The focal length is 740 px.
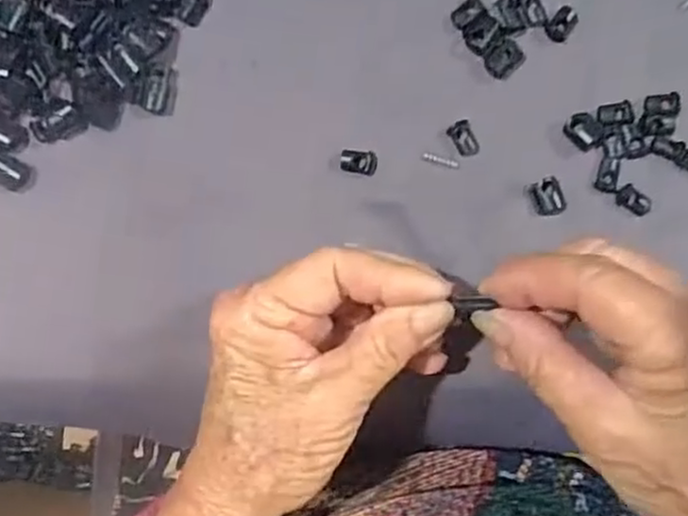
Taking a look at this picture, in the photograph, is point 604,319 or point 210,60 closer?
point 604,319

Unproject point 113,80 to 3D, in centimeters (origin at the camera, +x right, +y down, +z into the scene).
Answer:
(-9.6, -7.3, 31.4)

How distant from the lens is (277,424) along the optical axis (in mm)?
251

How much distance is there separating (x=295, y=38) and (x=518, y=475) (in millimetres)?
508

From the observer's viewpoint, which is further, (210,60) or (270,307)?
(210,60)

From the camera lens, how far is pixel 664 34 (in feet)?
1.061

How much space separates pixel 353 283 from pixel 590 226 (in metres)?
0.125

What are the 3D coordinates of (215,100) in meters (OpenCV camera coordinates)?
(-0.123, -0.150, 0.722)

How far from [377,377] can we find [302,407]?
0.094 feet

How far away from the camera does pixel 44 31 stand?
0.314m

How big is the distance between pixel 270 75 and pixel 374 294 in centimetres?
50.9

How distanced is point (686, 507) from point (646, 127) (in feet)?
0.544

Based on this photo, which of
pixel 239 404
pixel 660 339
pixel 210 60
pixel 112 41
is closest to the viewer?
pixel 660 339

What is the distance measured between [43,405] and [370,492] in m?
0.261

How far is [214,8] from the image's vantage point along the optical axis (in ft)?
2.329

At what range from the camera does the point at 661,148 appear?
1.044ft

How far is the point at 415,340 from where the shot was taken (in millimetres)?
265

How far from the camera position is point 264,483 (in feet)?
0.821

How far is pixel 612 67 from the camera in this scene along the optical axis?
328mm

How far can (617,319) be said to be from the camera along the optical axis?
0.729 ft

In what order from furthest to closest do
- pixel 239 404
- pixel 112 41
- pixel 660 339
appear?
1. pixel 112 41
2. pixel 239 404
3. pixel 660 339

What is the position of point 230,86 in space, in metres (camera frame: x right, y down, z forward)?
(-0.108, -0.164, 0.723)

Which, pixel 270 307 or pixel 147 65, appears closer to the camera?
pixel 270 307
